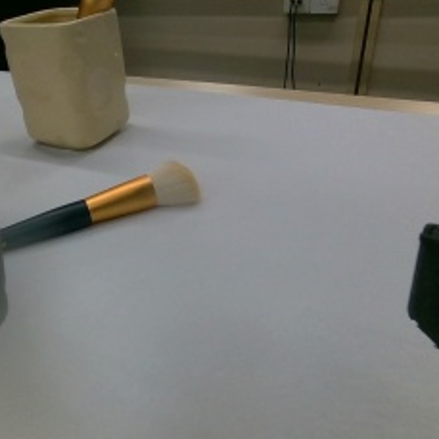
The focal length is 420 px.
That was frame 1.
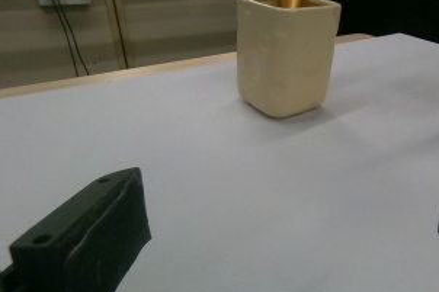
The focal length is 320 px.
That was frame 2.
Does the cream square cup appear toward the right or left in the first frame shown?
Left.

